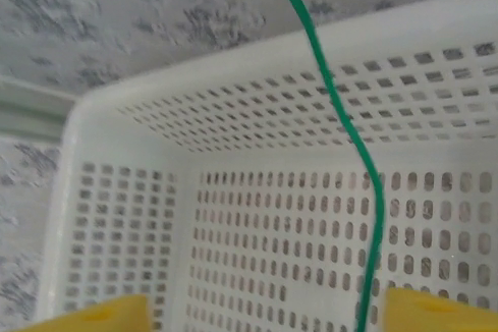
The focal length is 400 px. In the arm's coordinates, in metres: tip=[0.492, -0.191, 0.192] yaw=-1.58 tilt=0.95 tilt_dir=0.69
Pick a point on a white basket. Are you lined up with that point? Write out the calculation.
White basket: at (213, 195)
Where the gripper would land if it went straight down: (467, 275)
Gap right in the image ≈ -0.187 m
Gap up in the image ≈ 0.061 m
Image right, in the arm's axes = (cos(yaw), sin(yaw)) = (cos(-1.58), sin(-1.58)) = (-0.009, -1.000)
Image up, in the arm's axes = (-sin(yaw), cos(yaw)) = (1.000, -0.009)
Move = gap right × image right + gap up × image up = -0.187 × (-0.009, -1.000) + 0.061 × (1.000, -0.009) = (0.063, 0.186) m
Goal = tip + move = (0.492, -0.191) + (0.063, 0.186) = (0.555, -0.005) m
Distance to move = √(0.063² + 0.186²) = 0.196 m
Lined up (within 0.02 m)? 0.196 ≥ 0.02, so no
